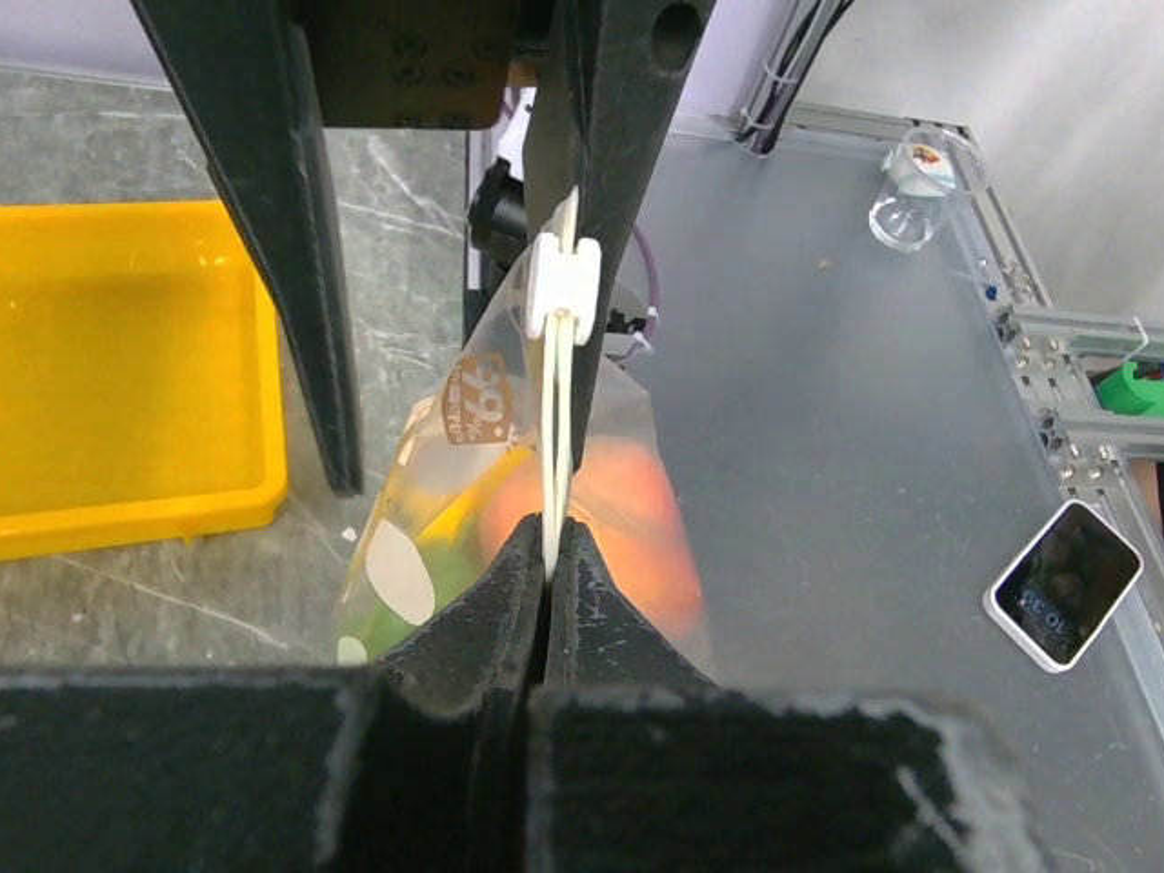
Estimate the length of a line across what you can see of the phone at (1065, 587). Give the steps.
Real size ≈ 7.8 cm
Edges: (1024, 550), (1105, 622)
Apparent size = √((1105 - 1024)² + (622 - 550)²) = 108 px
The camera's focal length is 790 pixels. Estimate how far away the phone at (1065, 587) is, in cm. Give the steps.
Depth = focal length · real size / apparent size = 790 · 7.8 / 108 = 57.1 cm
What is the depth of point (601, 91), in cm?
11.7
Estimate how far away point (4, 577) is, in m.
0.461
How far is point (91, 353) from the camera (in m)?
0.544
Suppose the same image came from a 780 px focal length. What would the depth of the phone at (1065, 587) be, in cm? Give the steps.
Depth = focal length · real size / apparent size = 780 · 7.8 / 108 = 56.3 cm
